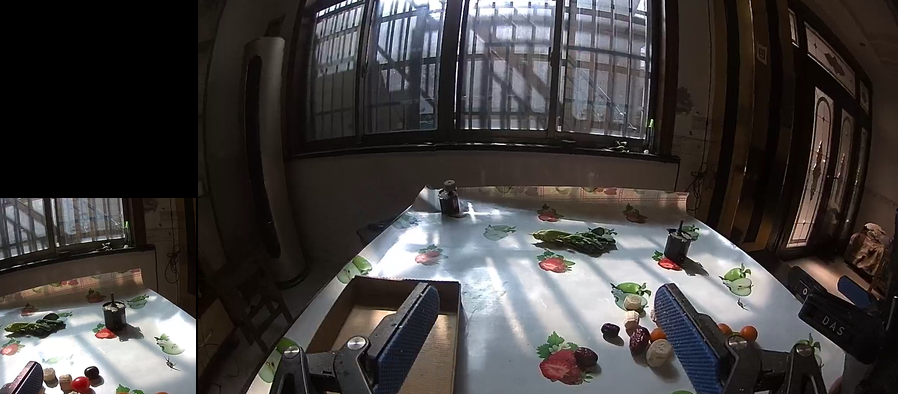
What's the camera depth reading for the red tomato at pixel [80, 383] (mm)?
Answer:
287 mm
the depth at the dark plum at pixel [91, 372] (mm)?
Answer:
318 mm
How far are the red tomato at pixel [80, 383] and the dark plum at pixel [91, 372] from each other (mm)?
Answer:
36 mm
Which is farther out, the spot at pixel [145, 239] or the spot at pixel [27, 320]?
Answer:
The spot at pixel [145, 239]
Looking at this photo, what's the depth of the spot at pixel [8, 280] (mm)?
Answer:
1297 mm
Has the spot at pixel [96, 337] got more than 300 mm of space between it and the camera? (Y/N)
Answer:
Y
